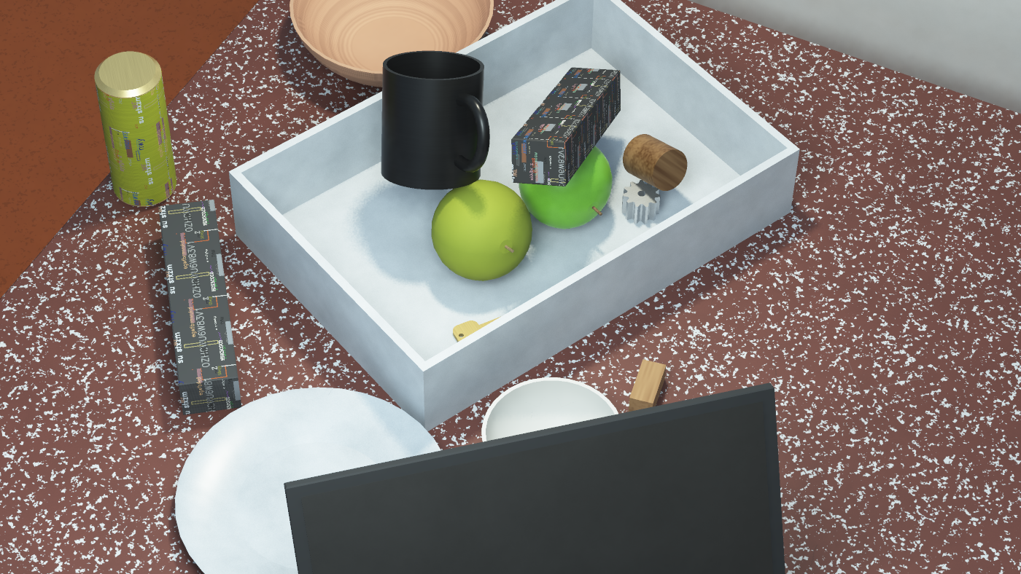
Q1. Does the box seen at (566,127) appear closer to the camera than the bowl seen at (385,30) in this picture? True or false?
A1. true

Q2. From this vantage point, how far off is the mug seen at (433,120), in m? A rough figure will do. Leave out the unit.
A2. 1.8

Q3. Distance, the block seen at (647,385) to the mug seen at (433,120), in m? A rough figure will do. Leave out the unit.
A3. 0.3

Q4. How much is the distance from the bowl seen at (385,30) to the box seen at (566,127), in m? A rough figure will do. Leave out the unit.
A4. 0.3

